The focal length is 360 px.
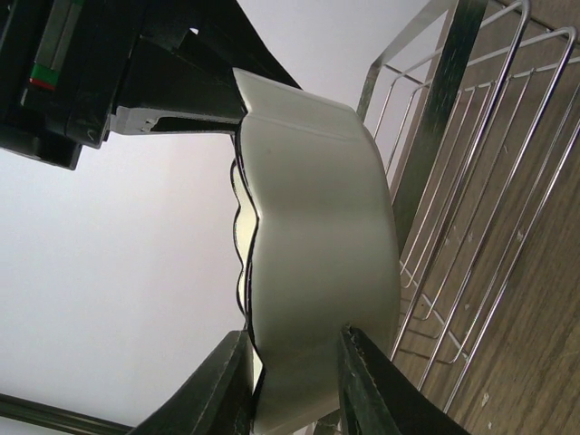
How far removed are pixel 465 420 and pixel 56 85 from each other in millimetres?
311

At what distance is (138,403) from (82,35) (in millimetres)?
854

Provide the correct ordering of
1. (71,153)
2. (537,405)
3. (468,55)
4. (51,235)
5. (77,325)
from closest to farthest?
1. (71,153)
2. (468,55)
3. (537,405)
4. (51,235)
5. (77,325)

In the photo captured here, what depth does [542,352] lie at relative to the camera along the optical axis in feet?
0.679

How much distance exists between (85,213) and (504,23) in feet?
2.313

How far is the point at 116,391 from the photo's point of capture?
75.8 cm

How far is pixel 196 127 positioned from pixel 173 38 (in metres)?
0.037

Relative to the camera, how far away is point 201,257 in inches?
26.85

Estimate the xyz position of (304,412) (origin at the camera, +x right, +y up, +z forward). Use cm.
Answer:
(0.3, -5.3, 9.8)

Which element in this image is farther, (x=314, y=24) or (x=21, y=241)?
(x=21, y=241)

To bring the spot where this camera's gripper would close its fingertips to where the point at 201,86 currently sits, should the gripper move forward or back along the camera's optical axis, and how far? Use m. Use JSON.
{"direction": "forward", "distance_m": 0.020}

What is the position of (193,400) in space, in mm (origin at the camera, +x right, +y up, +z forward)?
(-17, -30, 58)

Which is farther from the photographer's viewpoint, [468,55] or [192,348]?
[192,348]

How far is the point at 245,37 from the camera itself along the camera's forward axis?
129 mm

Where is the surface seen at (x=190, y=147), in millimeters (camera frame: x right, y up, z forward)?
(-183, 131, 632)

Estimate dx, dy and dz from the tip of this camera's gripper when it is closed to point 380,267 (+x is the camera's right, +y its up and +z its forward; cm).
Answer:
(2.3, 2.2, 0.2)

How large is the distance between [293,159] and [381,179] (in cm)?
3.0

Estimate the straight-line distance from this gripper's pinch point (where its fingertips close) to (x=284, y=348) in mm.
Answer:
10

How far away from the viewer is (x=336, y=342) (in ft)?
0.306

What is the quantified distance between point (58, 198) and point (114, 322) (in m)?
0.265

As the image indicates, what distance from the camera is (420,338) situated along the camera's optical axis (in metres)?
0.366

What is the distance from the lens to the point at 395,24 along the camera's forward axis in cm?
58.2

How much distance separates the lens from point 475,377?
26.0cm

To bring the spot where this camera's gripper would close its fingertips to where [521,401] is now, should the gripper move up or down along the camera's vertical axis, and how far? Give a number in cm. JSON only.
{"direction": "down", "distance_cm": 7.5}

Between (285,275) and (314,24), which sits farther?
(314,24)

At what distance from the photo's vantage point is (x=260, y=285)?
82 millimetres

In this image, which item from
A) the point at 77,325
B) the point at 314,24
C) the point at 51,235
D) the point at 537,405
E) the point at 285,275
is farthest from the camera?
the point at 77,325
